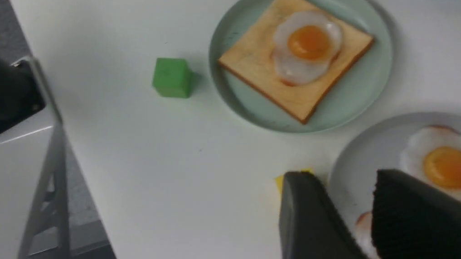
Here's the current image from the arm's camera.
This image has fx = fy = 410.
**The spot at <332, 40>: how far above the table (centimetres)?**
Its height is 2.2 centimeters.

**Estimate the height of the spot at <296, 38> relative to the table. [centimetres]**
Its height is 2.7 centimeters.

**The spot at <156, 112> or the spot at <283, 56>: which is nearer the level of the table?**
The spot at <156, 112> is lower.

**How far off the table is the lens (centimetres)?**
The camera is at 42.6 centimeters.

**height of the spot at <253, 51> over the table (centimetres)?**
Its height is 1.9 centimeters.

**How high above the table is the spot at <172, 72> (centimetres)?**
Its height is 3.5 centimeters.

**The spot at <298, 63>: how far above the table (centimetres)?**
Its height is 2.4 centimeters.

